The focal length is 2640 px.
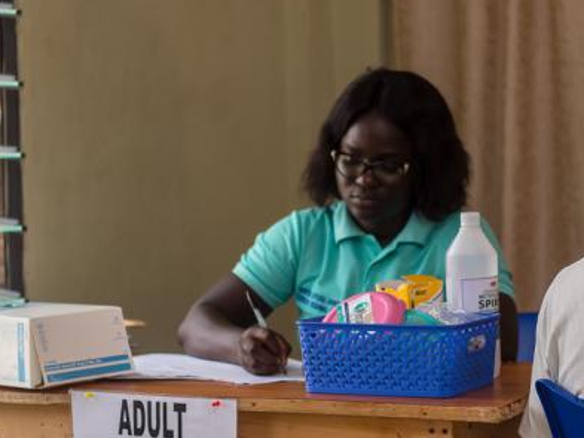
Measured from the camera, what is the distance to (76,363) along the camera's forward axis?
17.9 ft

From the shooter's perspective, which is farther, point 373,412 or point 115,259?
point 115,259

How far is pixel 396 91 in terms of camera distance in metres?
6.52

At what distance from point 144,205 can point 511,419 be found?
295 cm

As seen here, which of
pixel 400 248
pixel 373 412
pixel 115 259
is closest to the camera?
pixel 373 412

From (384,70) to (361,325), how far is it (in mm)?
1810

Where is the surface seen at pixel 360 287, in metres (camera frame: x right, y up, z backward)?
(0.17, -0.17, -6.51)

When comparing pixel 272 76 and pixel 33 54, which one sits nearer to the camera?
pixel 33 54

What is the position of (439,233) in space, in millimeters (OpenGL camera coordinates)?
(365, -37, -6532)

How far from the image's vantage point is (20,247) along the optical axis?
6683 millimetres

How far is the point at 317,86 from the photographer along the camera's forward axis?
913cm

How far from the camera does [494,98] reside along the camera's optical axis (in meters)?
8.76

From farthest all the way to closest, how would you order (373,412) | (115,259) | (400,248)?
(115,259) > (400,248) > (373,412)

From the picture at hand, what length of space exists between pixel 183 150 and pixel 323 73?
114 centimetres

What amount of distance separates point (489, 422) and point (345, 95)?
1946 mm

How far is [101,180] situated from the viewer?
7645mm

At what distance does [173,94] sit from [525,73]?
1213mm

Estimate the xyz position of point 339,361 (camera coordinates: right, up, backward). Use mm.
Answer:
(90, -271, -5011)

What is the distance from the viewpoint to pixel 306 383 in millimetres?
5126

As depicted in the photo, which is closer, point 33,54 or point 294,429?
point 294,429

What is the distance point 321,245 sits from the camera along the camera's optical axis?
6.71 m

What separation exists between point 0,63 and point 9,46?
5cm

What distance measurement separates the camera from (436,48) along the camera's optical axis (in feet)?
28.9
